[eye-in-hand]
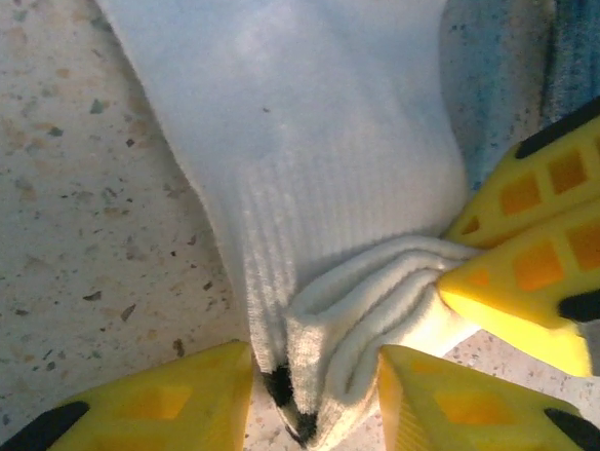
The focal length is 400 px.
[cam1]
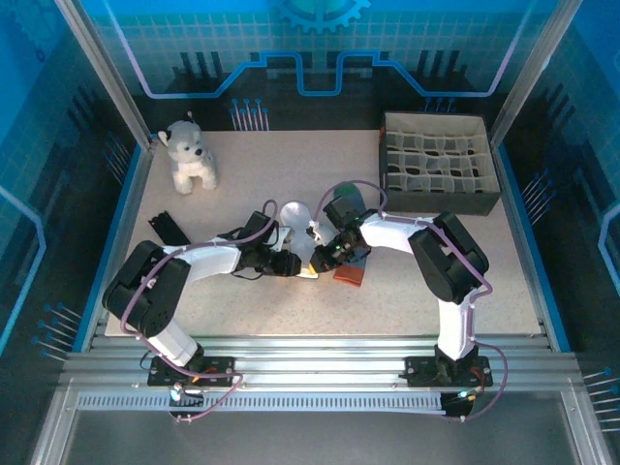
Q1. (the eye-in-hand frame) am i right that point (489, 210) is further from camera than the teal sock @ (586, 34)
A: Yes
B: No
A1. B

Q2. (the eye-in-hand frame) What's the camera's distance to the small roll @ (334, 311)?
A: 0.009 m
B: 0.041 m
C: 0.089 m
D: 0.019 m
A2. C

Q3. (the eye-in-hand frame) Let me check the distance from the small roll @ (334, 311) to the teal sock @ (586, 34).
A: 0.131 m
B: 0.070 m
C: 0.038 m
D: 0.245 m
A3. A

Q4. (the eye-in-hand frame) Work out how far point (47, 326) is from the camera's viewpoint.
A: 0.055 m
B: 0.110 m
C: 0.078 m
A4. C

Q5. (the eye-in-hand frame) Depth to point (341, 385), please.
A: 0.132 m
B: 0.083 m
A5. B

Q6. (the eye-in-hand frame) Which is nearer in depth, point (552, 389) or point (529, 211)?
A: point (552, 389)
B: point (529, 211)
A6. B

